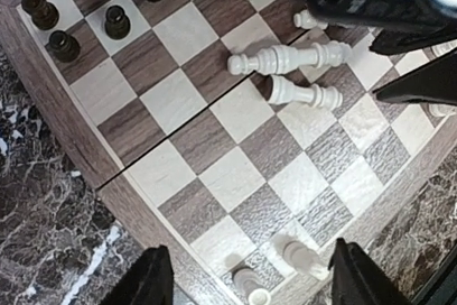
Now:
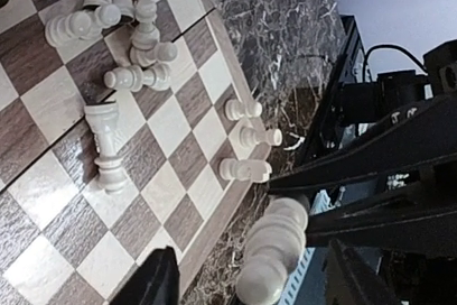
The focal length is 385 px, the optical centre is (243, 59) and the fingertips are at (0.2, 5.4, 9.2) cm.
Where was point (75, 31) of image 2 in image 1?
out of view
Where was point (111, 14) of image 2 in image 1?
out of view
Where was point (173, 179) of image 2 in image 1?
[374, 111]
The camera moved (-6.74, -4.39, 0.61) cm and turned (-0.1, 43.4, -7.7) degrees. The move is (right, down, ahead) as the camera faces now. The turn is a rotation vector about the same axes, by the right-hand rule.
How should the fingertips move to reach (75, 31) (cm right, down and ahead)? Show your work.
In image 1: out of view, so can't triangulate
Estimated depth ≈ 16.3 cm
Right of the camera ≈ -7.6 cm
Down from the camera ≈ -1.3 cm
From the fingertips = (right, down, depth) - fingertips = (-7.6, -1.3, 16.3) - (0.2, 5.4, 9.2) = (-7.8, -6.7, 7.1) cm
Between the fingers? no
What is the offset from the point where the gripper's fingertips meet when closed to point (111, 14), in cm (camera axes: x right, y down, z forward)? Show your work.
In image 1: out of view, so can't triangulate
Estimated depth ≈ 17.8 cm
Right of the camera ≈ -6.4 cm
Down from the camera ≈ -2.2 cm
From the fingertips = (right, down, depth) - fingertips = (-6.4, -2.2, 17.8) - (0.2, 5.4, 9.2) = (-6.6, -7.6, 8.6) cm
Between the fingers? no
